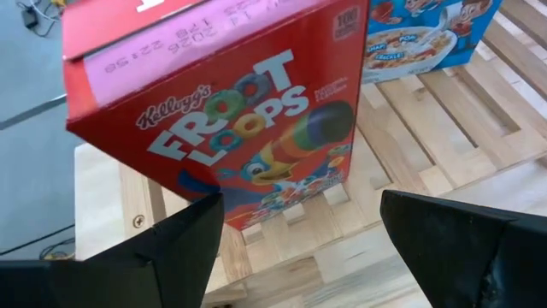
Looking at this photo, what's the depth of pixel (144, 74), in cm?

Approx. 5.9cm

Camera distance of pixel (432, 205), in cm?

Approx. 7.8cm

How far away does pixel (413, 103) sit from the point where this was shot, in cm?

Approx. 18.0cm

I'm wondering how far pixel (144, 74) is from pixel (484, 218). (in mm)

Approx. 82mm

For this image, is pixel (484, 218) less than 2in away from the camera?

No

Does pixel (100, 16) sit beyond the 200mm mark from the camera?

No

